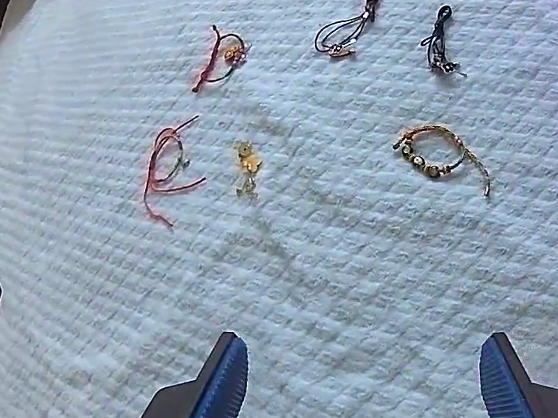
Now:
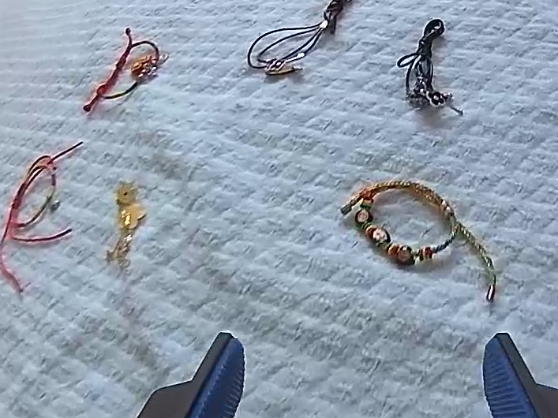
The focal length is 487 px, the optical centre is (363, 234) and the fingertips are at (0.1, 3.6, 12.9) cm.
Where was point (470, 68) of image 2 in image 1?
[471, 41]
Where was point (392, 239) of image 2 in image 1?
[426, 162]
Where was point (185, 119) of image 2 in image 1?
[277, 93]
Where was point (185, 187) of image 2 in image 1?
[287, 140]
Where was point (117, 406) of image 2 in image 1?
[259, 286]
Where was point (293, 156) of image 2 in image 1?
[358, 114]
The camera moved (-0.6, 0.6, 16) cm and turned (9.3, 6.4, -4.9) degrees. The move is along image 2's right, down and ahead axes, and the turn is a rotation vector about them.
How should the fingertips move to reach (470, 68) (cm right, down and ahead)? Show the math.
Match in image 1: (471, 41)
Lens distortion: too large to triangulate
Estimated depth ≈ 30.7 cm
Right of the camera ≈ 7.2 cm
Down from the camera ≈ -11.2 cm
Offset = (right, down, depth) - fingertips = (7.2, -11.2, 30.7) - (0.1, 3.6, 12.9) = (7.1, -14.8, 17.8) cm
If I closed now, would that point be between the fingertips? no
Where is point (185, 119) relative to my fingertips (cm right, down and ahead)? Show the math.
Match in image 1: (277, 93)
Lens distortion: too large to triangulate
Estimated depth ≈ 31.9 cm
Right of the camera ≈ -12.5 cm
Down from the camera ≈ -8.1 cm
Offset = (right, down, depth) - fingertips = (-12.5, -8.1, 31.9) - (0.1, 3.6, 12.9) = (-12.6, -11.7, 19.0) cm
If I closed now, would that point be between the fingertips? no
